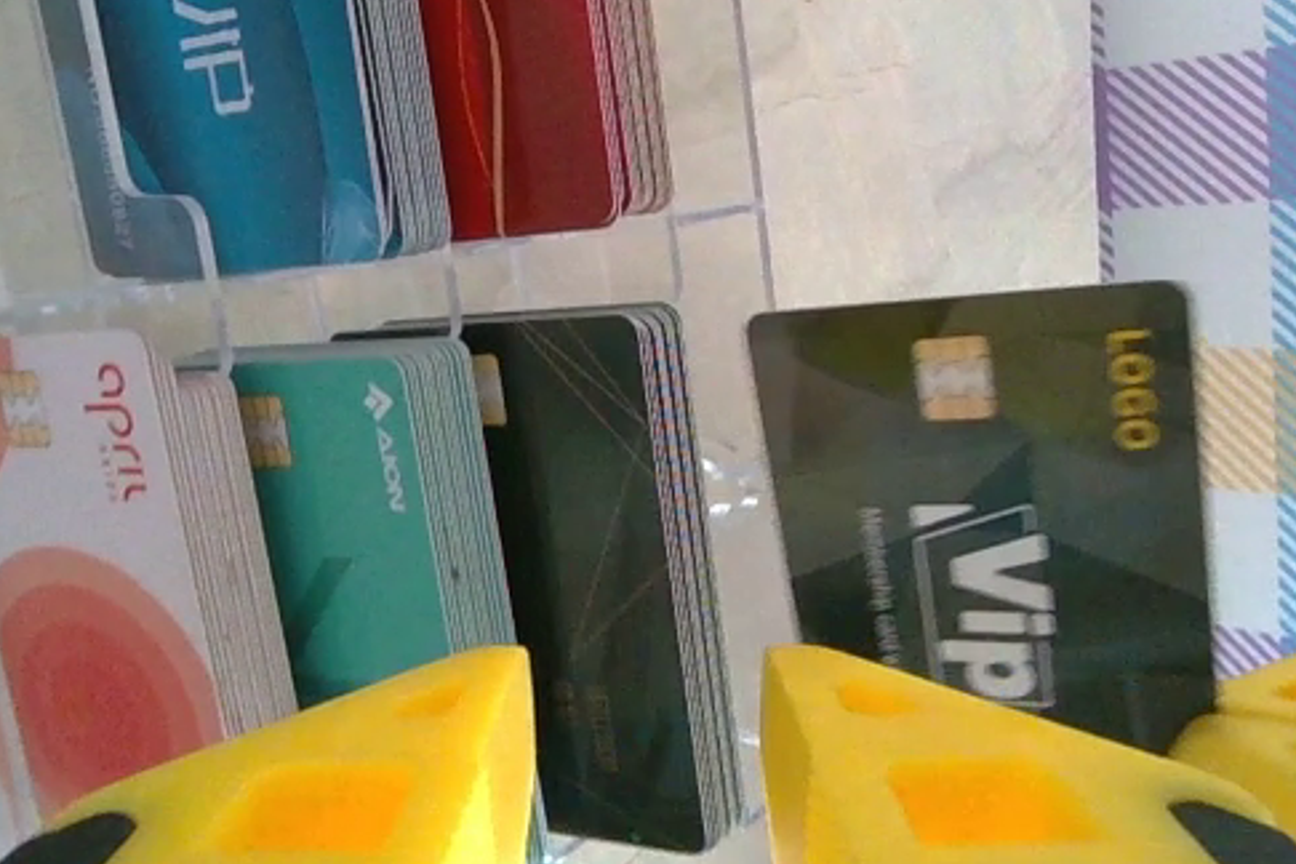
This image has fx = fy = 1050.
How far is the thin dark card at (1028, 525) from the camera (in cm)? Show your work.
True size ≈ 5.3 cm
Edges: (784, 544), (1202, 512)
Size in pixels = √((1202 - 784)² + (544 - 512)²) = 419 px
Depth = focal length · true size / size in pixels = 1050 · 5.3 / 419 = 13.3 cm
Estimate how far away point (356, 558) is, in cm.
15.5
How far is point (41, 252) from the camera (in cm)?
17.8
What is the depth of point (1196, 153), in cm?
61.6
